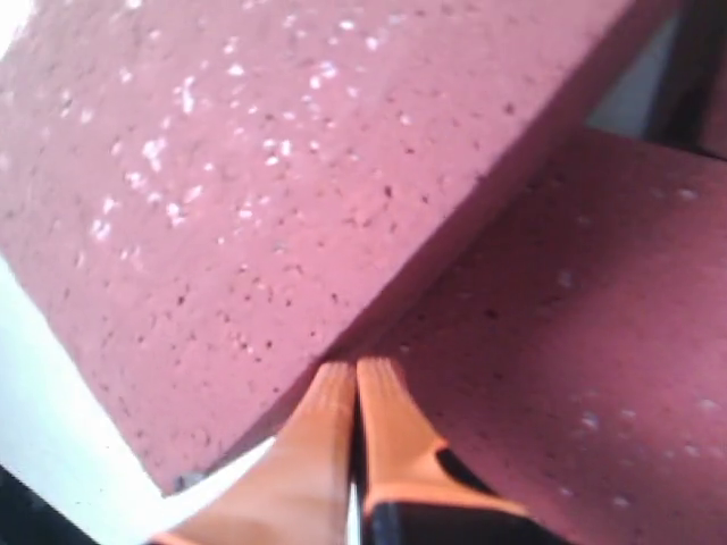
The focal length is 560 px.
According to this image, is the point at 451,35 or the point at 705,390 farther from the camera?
the point at 705,390

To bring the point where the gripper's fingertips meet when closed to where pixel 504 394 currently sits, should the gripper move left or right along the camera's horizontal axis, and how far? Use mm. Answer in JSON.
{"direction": "right", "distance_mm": 39}

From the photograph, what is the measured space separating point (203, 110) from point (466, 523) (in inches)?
3.63

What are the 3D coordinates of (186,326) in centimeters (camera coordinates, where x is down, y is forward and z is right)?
(1.7, 12.2, -3.8)

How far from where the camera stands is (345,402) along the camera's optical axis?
0.310 ft

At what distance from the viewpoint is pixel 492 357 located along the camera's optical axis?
15.2 cm

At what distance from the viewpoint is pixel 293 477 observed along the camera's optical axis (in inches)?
2.85

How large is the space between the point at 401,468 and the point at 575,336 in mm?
84

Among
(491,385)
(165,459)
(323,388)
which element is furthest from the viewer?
(491,385)

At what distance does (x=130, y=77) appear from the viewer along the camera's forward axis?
12.3 centimetres

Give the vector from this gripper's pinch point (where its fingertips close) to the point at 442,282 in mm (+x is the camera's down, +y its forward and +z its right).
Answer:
(-22, 35, 23)

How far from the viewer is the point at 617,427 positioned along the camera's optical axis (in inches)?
5.53

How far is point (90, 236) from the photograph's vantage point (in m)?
0.130

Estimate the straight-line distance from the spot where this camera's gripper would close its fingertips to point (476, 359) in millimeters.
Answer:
46

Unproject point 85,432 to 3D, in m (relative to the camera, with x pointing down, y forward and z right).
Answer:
(0.094, 0.288, -0.141)

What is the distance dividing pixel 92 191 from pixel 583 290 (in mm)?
120

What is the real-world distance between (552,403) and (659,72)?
0.086m

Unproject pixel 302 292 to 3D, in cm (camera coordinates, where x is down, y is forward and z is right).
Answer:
(0.9, 11.2, -1.2)

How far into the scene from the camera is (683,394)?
13.4cm

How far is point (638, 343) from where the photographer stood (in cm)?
13.7

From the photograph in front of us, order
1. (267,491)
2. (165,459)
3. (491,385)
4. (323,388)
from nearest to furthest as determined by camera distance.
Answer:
(267,491) < (323,388) < (165,459) < (491,385)

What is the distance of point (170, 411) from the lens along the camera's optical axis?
0.124m

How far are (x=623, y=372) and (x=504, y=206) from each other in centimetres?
5.0

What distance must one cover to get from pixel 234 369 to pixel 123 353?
0.097 feet

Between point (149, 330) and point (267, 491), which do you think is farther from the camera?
point (149, 330)

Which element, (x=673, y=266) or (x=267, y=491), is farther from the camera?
(x=673, y=266)

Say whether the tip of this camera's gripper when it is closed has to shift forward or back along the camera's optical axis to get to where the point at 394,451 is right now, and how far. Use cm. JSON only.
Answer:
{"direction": "back", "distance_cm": 4.0}
